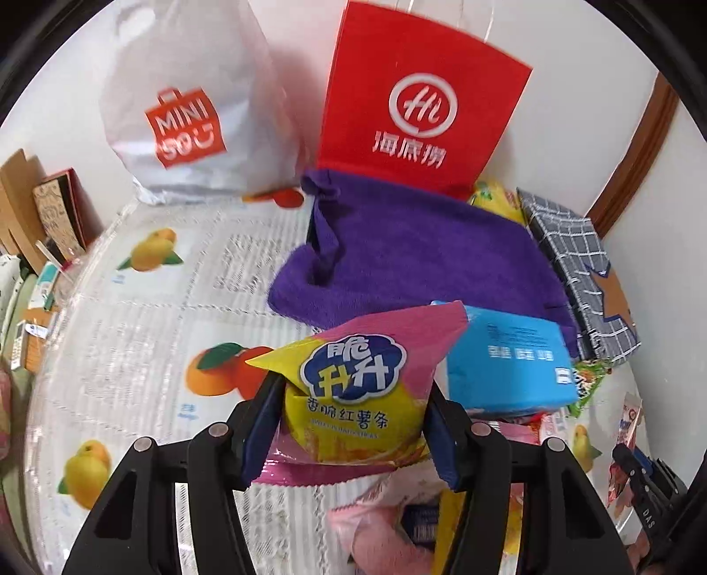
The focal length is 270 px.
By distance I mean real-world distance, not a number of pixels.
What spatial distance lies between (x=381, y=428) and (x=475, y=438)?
0.104ft

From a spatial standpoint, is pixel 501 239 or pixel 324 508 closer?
pixel 324 508

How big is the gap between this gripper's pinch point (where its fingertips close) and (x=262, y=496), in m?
0.111

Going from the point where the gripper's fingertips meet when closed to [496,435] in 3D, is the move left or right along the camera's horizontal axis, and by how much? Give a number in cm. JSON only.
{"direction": "right", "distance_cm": 4.5}

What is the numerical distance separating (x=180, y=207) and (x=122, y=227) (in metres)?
0.088

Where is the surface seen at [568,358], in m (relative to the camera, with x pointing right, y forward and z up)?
(0.209, 0.192, -0.048)

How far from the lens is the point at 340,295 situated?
20.9 cm

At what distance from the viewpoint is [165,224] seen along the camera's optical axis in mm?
265

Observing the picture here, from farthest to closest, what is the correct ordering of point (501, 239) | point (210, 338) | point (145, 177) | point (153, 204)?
point (501, 239) → point (153, 204) → point (145, 177) → point (210, 338)

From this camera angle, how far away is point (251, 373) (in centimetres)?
19.6

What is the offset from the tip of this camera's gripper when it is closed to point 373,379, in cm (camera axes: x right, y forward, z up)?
(0.9, -4.3, 1.1)

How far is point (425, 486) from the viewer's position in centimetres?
14.3

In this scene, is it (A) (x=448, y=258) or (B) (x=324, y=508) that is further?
(A) (x=448, y=258)

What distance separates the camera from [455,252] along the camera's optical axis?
1.077 feet

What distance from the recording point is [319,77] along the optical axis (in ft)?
0.942

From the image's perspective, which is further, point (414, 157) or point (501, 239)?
point (501, 239)

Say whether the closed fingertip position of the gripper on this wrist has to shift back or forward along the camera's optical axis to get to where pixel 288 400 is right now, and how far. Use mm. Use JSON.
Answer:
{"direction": "back", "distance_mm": 38}

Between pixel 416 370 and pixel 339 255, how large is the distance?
20.6cm

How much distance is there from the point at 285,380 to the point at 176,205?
1.050 feet

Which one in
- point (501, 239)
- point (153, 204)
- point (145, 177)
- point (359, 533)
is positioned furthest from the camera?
point (501, 239)

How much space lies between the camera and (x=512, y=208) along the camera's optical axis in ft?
1.268

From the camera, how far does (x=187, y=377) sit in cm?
18.1

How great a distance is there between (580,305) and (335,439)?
0.380 m

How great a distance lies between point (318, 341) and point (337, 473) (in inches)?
2.44

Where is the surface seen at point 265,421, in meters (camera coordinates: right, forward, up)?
(-0.027, 0.081, -0.037)

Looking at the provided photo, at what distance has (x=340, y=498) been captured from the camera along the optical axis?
155 mm

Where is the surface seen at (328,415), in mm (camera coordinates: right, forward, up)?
(-7, 86, -36)
